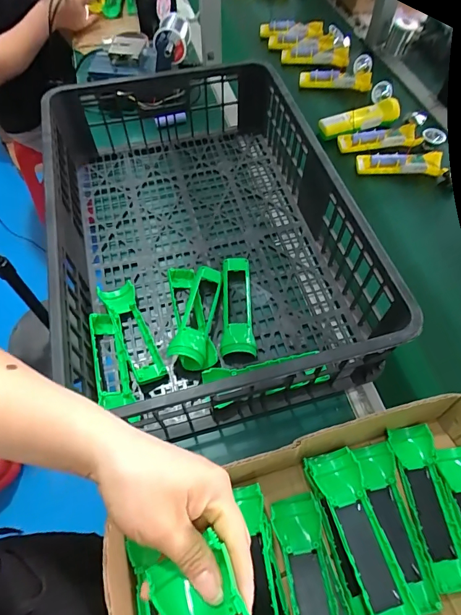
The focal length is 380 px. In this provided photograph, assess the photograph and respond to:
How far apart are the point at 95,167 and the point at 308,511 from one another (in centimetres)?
67.6

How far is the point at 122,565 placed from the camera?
379 millimetres

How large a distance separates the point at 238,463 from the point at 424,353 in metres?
0.624

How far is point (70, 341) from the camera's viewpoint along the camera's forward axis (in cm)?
44.4

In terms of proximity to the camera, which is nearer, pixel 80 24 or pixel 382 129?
pixel 382 129

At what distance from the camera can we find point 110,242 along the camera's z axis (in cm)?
64.5

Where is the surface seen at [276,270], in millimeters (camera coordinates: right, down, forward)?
(74, -60, 616)

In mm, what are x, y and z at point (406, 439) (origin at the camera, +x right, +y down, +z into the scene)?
(217, 162, 470)

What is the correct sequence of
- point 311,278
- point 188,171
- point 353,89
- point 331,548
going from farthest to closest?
point 353,89 → point 188,171 → point 311,278 → point 331,548

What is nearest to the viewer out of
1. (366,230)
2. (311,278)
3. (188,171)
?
(366,230)

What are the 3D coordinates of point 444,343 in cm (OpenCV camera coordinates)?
(46.9, 7.8, 83.7)

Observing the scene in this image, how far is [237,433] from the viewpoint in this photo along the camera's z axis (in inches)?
19.42

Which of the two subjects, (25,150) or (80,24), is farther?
(25,150)

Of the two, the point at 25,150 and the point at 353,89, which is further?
the point at 25,150

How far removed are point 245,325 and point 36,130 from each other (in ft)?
3.281

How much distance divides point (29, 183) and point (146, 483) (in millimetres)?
1533

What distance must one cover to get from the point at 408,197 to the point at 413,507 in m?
0.553

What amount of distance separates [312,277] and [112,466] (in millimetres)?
446

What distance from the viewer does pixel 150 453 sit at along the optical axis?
0.804ft

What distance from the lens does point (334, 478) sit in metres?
0.428

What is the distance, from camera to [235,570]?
0.229 metres

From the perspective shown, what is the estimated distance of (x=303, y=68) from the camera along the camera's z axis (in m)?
0.861

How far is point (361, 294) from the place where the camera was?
0.537 meters
